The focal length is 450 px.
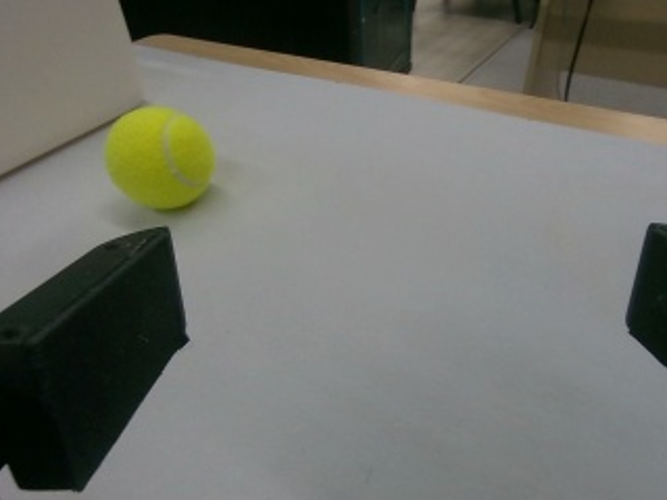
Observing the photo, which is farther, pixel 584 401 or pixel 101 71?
pixel 101 71

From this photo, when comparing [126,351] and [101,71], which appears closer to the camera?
[126,351]

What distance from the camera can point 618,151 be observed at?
33.5 centimetres

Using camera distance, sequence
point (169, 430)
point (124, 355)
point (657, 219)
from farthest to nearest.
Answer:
1. point (657, 219)
2. point (169, 430)
3. point (124, 355)

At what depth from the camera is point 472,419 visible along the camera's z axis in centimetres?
18.6

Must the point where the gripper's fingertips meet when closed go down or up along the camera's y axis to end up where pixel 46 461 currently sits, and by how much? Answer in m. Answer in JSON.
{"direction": "down", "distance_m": 0.022}

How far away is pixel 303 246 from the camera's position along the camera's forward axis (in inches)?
11.13

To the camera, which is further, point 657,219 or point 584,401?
point 657,219

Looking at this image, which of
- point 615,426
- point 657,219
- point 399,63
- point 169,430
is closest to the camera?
point 615,426

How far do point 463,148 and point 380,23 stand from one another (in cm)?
163.9

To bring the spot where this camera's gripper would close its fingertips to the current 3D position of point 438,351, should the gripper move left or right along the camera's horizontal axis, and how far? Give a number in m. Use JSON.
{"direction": "right", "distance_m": 0.032}

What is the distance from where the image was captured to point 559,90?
4.388ft

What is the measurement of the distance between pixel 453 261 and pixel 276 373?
118 mm

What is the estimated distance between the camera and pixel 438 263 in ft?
0.855

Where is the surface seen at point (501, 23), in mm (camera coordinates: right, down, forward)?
(1049, -1415, 2736)

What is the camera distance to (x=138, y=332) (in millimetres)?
78

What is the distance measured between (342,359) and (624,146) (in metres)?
0.290

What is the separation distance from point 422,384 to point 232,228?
0.541 feet

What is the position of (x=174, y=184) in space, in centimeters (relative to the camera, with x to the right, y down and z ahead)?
(-10.0, -4.2, 29.5)

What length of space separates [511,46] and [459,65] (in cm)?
40.5

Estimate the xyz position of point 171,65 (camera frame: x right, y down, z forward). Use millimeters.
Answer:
(-192, -221, 558)

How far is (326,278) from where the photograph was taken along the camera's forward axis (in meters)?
0.260

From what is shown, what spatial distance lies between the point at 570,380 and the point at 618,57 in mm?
1339

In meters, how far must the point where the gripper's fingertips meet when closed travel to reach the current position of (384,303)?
0.132

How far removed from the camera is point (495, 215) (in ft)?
0.948

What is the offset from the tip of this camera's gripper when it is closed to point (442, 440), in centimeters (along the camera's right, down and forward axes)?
(2.6, 7.2, 7.0)

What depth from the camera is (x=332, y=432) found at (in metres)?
0.190
